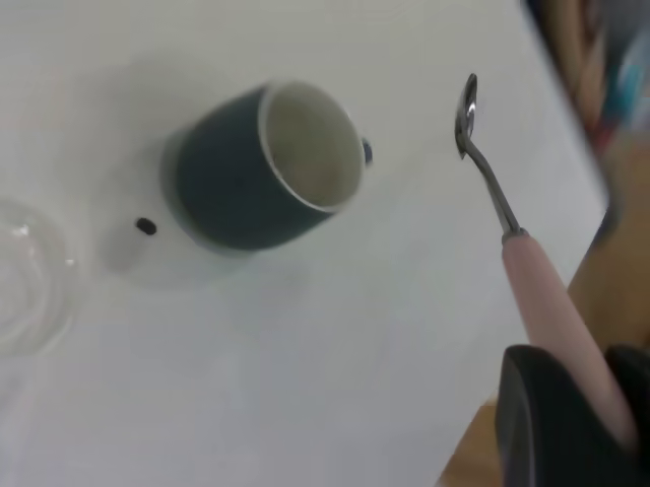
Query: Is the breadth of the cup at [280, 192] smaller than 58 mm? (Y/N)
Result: N
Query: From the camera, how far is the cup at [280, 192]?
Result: 13.4 in
